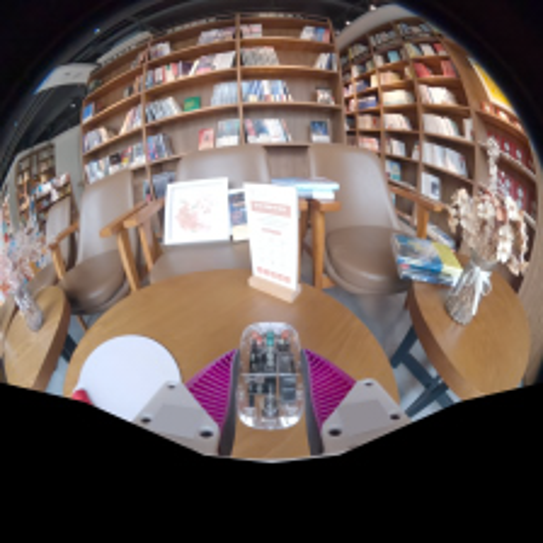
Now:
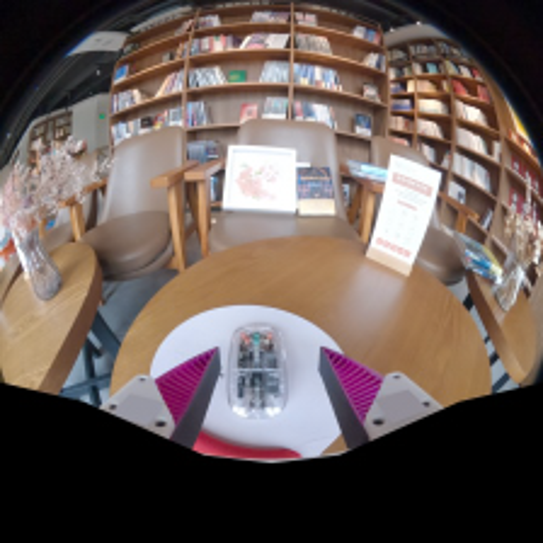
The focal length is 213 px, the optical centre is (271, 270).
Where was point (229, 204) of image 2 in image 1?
[171, 240]
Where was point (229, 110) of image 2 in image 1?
[188, 138]
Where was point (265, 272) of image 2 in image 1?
[154, 309]
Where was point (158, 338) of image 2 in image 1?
[87, 356]
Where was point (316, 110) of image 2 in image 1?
[267, 125]
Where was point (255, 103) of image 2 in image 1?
[211, 127]
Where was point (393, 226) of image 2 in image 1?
[266, 254]
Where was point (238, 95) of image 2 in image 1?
[195, 122]
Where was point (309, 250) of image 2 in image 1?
[197, 286]
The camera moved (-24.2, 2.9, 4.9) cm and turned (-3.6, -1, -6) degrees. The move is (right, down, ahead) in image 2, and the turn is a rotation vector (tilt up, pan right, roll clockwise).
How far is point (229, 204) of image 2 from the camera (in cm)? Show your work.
In image 1: (171, 240)
Lens distortion: too large to triangulate
Depth ≈ 81.5 cm
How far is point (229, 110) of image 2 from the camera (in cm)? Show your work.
In image 1: (188, 138)
Lens distortion: too large to triangulate
Depth ≈ 153.4 cm
